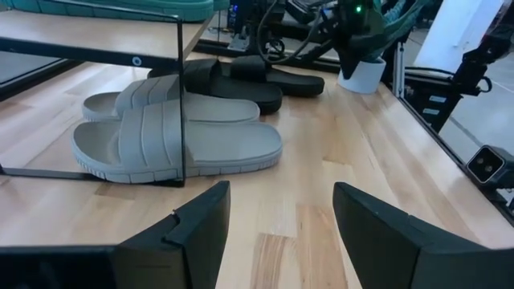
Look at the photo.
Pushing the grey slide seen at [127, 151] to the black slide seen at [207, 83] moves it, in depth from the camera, farther
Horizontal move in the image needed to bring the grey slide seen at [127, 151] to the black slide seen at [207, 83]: right.
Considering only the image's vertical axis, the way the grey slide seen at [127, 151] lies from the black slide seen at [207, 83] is down.
